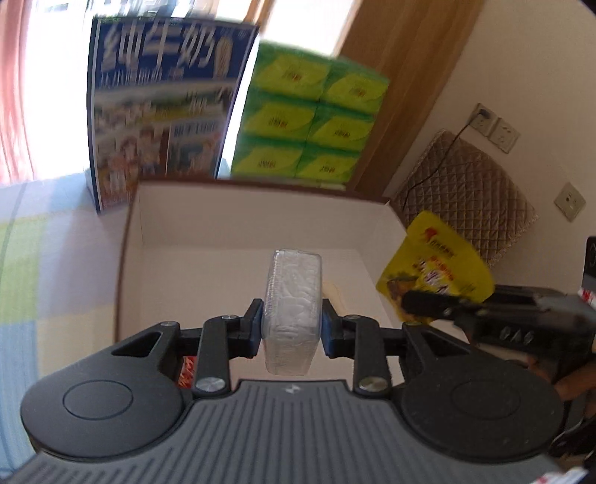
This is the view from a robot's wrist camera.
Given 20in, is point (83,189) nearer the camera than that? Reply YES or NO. YES
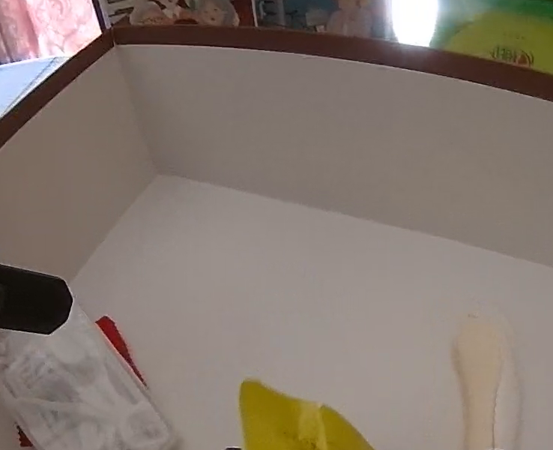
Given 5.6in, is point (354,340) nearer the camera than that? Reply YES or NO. NO
